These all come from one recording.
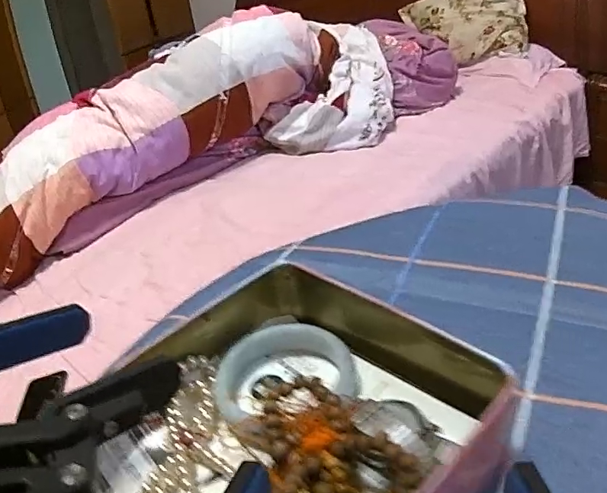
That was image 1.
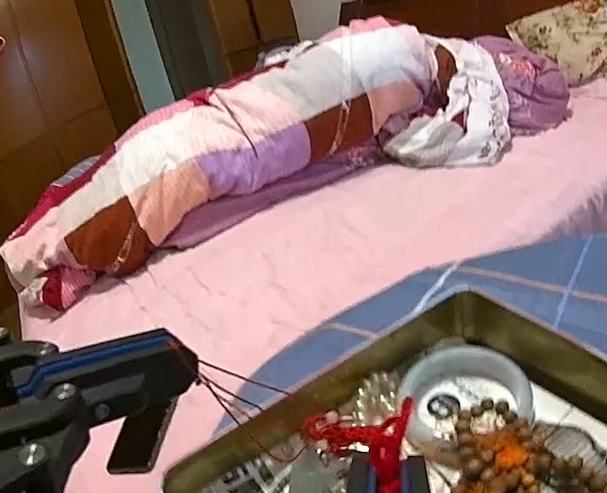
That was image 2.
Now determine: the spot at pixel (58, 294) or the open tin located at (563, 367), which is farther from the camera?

the spot at pixel (58, 294)

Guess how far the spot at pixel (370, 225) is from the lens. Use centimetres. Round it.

78 centimetres

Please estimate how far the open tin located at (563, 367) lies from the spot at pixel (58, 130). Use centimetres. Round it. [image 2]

281 centimetres

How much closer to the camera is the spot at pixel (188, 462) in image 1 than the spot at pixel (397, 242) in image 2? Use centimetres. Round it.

51 centimetres

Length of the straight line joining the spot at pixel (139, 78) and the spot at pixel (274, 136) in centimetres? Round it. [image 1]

33 centimetres

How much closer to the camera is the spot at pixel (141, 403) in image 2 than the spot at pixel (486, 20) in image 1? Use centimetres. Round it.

130 centimetres

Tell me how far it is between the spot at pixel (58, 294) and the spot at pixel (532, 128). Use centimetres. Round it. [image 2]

115 centimetres

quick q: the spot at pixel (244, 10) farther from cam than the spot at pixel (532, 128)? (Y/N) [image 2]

Y

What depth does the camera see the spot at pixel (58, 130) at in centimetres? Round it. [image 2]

240 centimetres

